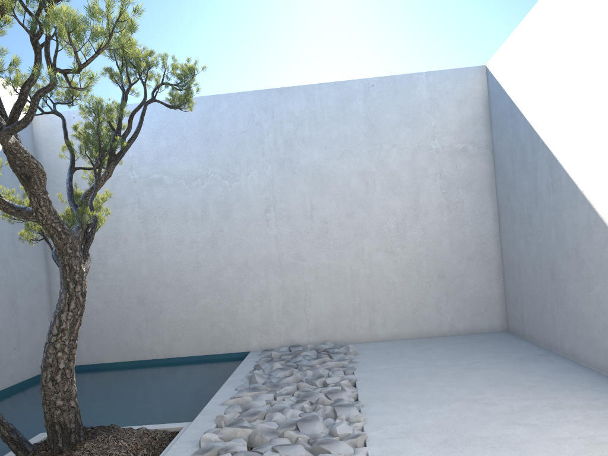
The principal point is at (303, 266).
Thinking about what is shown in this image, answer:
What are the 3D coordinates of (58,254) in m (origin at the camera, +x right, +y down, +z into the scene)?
(-1.29, -0.06, 2.76)

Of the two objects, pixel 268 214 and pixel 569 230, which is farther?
pixel 268 214

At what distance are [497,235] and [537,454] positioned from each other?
11.3ft

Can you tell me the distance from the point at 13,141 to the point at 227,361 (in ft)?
11.5

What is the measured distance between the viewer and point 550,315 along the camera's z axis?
4.33m

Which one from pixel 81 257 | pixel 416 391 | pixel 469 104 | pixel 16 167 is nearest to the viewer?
pixel 16 167

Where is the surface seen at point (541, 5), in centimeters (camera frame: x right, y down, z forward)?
(180, -197, 397)

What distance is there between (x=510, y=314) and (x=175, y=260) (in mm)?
3529

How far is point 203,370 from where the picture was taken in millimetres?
5069

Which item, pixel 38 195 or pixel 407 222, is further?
pixel 407 222

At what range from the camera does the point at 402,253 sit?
5501mm

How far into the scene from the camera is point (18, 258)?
5211mm

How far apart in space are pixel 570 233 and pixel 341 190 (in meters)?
2.36

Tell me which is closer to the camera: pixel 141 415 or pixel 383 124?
pixel 141 415

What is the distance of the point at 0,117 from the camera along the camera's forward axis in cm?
250

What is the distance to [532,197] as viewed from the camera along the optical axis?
4.49m

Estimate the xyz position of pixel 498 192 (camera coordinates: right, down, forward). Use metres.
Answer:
(1.98, -0.75, 5.35)

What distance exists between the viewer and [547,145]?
409cm

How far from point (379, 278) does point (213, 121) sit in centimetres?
242

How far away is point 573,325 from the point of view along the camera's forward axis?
392 centimetres

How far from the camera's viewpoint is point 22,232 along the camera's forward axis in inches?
144

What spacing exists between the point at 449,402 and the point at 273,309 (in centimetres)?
269

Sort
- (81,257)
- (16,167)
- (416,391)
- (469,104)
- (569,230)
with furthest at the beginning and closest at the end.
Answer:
1. (469,104)
2. (569,230)
3. (416,391)
4. (81,257)
5. (16,167)
